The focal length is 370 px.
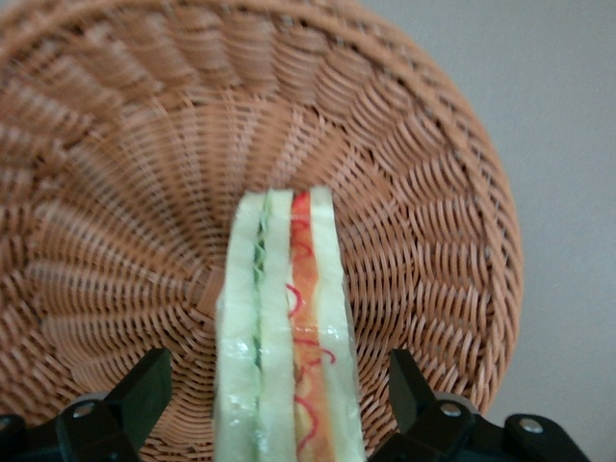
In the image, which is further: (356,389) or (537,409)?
(537,409)

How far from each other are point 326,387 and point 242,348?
0.112ft

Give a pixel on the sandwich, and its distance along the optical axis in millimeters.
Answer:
(287, 337), 141 millimeters

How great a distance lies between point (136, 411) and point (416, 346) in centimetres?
15.2

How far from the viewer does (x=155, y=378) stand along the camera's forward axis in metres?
0.134

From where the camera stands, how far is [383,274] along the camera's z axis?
214mm

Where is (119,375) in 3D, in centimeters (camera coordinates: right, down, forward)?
(-11.1, 8.1, 21.6)

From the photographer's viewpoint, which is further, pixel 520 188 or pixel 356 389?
pixel 520 188

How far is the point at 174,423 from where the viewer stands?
0.226 metres

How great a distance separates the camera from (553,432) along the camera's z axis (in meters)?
0.093

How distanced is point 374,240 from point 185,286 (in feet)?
0.361

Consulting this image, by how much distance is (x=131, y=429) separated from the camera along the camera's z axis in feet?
0.380

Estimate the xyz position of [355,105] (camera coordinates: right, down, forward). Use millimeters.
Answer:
(22, -63, 179)

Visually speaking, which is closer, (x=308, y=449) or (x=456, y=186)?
(x=308, y=449)

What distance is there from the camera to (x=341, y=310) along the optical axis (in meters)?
0.148

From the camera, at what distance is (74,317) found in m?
0.210

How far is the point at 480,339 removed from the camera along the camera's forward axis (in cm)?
18.7

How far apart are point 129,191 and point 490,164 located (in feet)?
0.587
